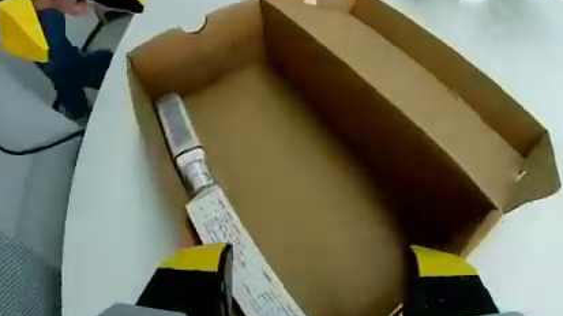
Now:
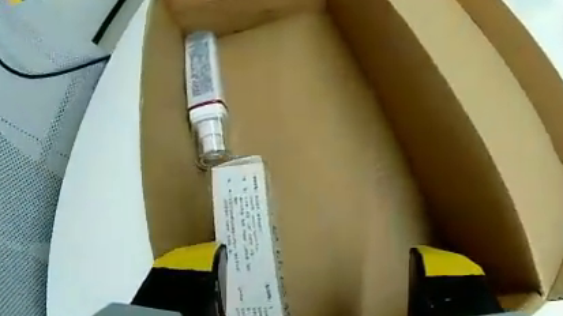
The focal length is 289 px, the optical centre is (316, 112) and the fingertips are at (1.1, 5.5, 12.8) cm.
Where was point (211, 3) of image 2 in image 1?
[174, 69]
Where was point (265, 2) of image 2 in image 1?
[217, 61]
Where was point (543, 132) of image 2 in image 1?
[476, 116]
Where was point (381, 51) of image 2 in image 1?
[321, 81]
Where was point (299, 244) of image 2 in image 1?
[279, 251]
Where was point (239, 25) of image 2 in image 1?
[198, 84]
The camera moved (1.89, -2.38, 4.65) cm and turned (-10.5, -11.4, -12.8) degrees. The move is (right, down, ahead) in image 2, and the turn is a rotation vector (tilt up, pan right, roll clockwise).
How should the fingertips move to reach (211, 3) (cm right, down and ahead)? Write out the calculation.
Same point in image 1: (174, 69)
Lens distortion: too large to triangulate
Depth ~ 22.9 cm
Right of the camera ~ -9.2 cm
Down from the camera ~ -9.6 cm
Offset = (right, down, depth) - fingertips = (-9.2, -9.6, 22.9) - (1.1, 5.5, 12.8) = (-10.3, -15.1, 10.1) cm
Is that point where the fingertips would close? no
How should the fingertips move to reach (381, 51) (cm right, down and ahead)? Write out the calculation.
Same point in image 1: (321, 81)
Lens distortion: too large to triangulate
Depth ~ 19.8 cm
Right of the camera ~ 4.6 cm
Down from the camera ~ -4.4 cm
Offset = (right, down, depth) - fingertips = (4.6, -4.4, 19.8) - (1.1, 5.5, 12.8) = (3.5, -9.9, 7.0) cm
Is that point where the fingertips would close? no
